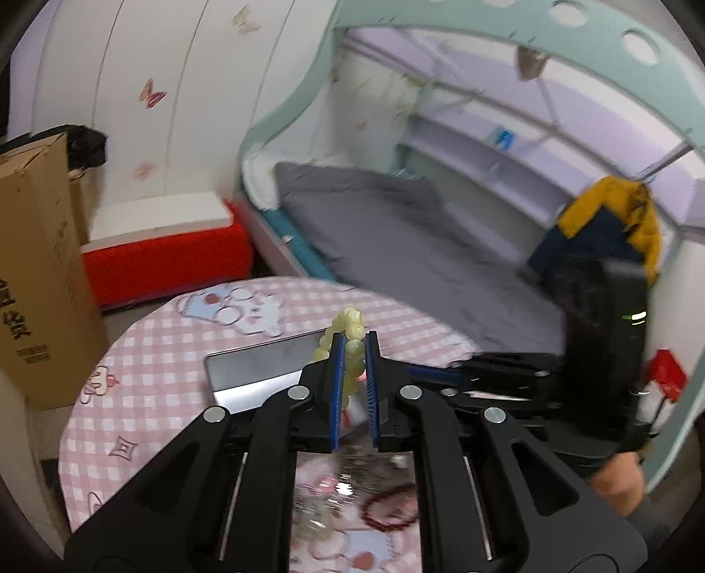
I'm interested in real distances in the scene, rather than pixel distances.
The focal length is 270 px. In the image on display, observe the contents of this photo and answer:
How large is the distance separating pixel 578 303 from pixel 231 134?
4.494 ft

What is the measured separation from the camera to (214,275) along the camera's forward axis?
108.5 cm

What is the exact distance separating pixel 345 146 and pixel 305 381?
166.1cm

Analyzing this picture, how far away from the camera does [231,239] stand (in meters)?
1.051

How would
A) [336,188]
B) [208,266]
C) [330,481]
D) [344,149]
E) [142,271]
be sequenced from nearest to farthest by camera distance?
[330,481]
[142,271]
[208,266]
[336,188]
[344,149]

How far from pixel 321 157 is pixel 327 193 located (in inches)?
17.53

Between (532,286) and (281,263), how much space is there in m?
1.169

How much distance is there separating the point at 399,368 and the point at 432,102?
202.0cm

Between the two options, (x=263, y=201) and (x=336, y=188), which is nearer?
(x=263, y=201)

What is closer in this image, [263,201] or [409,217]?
[263,201]

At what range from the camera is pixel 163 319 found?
250 millimetres

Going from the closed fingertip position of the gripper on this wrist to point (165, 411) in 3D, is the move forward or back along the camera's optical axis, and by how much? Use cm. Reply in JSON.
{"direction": "forward", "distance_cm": 4.5}

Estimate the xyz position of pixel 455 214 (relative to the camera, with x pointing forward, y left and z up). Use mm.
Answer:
(1679, -663, 370)

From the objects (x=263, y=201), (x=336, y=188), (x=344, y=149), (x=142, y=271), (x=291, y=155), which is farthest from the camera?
(x=344, y=149)

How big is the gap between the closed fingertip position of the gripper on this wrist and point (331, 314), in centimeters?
22.5

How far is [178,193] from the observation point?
42.37 inches

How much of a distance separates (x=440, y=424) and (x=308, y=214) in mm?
1012

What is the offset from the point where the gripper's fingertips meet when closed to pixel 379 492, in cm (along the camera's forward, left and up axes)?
(5.3, -2.2, -16.2)

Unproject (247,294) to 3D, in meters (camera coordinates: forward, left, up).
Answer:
(0.323, 0.134, -0.029)

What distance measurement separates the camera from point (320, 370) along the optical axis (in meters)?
0.093

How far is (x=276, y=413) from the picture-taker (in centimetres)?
6.8

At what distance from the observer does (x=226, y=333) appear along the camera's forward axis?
27.1cm

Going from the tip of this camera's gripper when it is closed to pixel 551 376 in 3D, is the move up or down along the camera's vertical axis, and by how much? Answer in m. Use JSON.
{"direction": "down", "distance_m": 0.031}

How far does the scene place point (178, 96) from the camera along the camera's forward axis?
0.788 meters

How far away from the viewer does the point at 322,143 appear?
143.4 centimetres

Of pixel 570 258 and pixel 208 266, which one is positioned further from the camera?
pixel 208 266

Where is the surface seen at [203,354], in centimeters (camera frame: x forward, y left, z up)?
(24.1, 15.5, -8.5)
